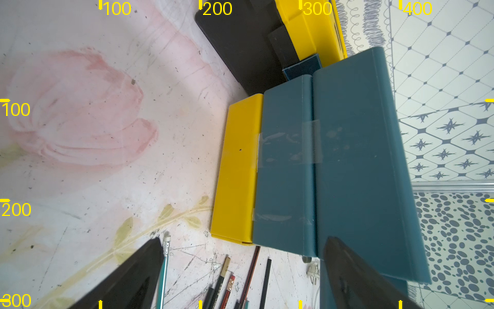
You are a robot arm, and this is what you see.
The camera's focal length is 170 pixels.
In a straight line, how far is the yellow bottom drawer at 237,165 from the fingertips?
about 16.5 cm
